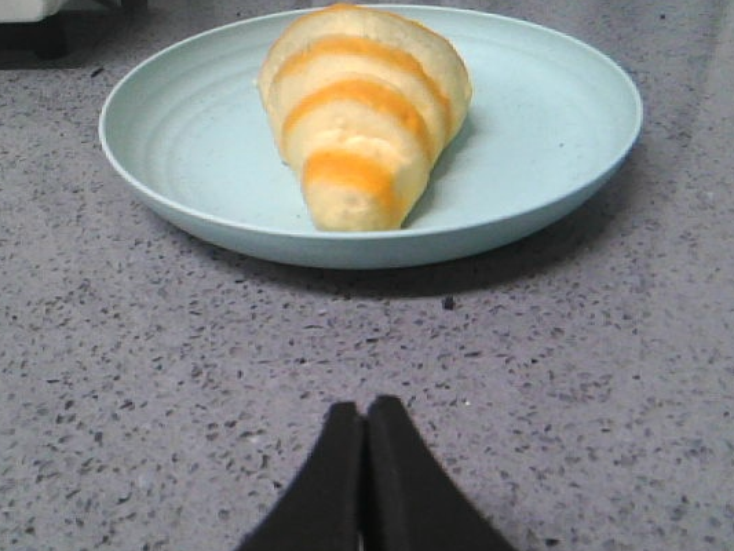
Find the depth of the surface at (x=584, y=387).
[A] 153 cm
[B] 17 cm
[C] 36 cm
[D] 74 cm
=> B
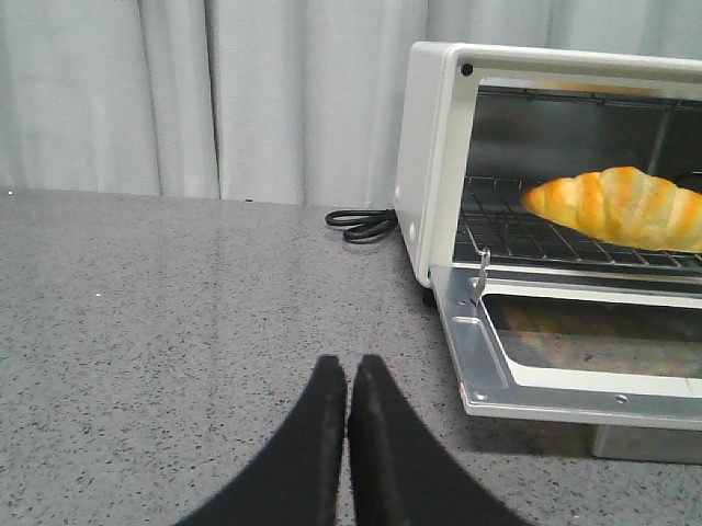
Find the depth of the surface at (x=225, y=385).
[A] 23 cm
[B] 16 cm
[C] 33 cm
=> C
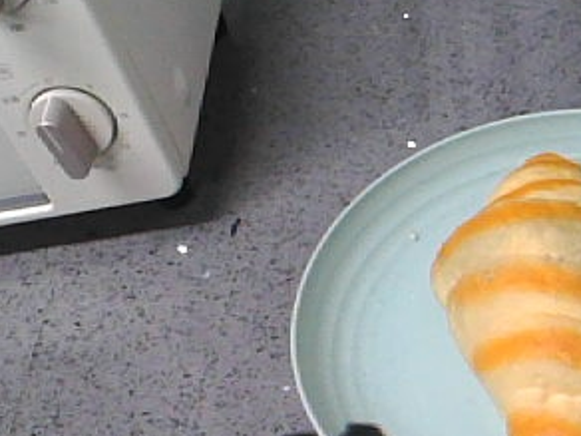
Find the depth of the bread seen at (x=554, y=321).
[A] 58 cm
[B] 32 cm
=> B
